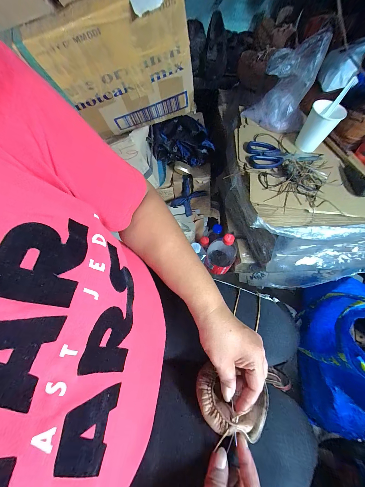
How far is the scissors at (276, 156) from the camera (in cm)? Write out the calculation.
Opposite edges: (243, 147), (320, 157)
Physical size parallel to the image plane ≈ 17.8 cm
Apparent size = √((320 - 243)² + (157 - 147)²) = 78 px
Focal length ≈ 200 px
Depth = focal length · physical size / apparent size = 200 · 17.8 / 78 = 45.6 cm
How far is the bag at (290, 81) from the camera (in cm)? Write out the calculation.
Opposite edges: (326, 28), (273, 132)
Physical size parallel to the image plane ≈ 26.6 cm
Apparent size = √((326 - 273)² + (132 - 28)²) = 117 px
Depth = focal length · physical size / apparent size = 200 · 26.6 / 117 = 45.5 cm
